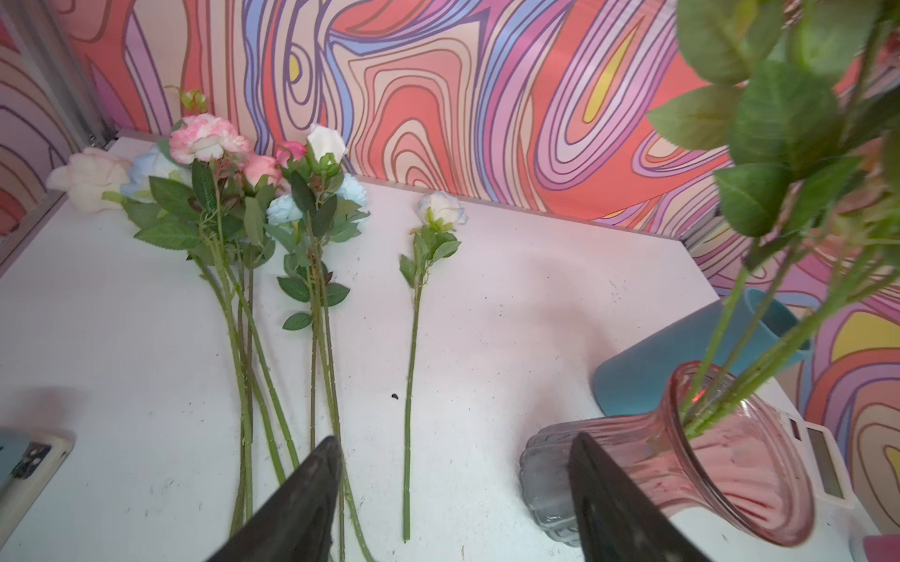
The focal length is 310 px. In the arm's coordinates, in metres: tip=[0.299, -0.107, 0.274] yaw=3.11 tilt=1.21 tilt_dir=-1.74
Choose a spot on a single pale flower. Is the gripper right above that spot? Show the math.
Single pale flower: pixel (414, 316)
Where the gripper would land: (355, 528)
Offset right in the picture: about 0.036 m
Offset up in the picture: about 0.215 m
Picture right, in the arm's axes = (cos(yaw), sin(yaw)) = (cos(3.11), sin(3.11)) = (-1.000, 0.032)
Picture up, in the arm's axes = (-sin(yaw), cos(yaw)) = (-0.032, -1.000)
Move = offset right * picture right + offset up * picture up = 0.036 * (-1.000, 0.032) + 0.215 * (-0.032, -1.000) = (-0.043, -0.214) m
Target = tip + move = (0.299, -0.107) + (-0.043, -0.214) = (0.256, -0.321) m
Length of the move = sqrt((-0.043)^2 + (-0.214)^2) = 0.218 m
Lined up (within 0.02 m)? 0.218 >= 0.02, so no
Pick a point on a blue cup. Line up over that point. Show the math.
Blue cup: pixel (682, 350)
Where the gripper would land: (355, 528)
Offset right in the picture: about 0.309 m
Offset up in the picture: about 0.142 m
Picture right, in the arm's axes = (cos(yaw), sin(yaw)) = (cos(3.11), sin(3.11)) = (-1.000, 0.032)
Picture up, in the arm's axes = (-sin(yaw), cos(yaw)) = (-0.032, -1.000)
Move = offset right * picture right + offset up * picture up = 0.309 * (-1.000, 0.032) + 0.142 * (-0.032, -1.000) = (-0.314, -0.132) m
Target = tip + move = (0.299, -0.107) + (-0.314, -0.132) = (-0.015, -0.239) m
Length of the move = sqrt((-0.314)^2 + (-0.132)^2) = 0.341 m
Lined up already (within 0.02 m)? 0.341 >= 0.02, so no
